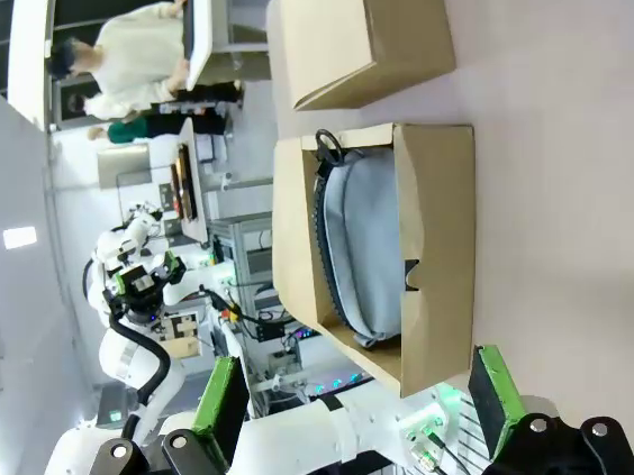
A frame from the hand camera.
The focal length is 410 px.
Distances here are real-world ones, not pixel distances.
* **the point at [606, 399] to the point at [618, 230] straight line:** 6 inches
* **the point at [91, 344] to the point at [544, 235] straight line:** 197 inches
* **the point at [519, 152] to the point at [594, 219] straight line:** 4 inches
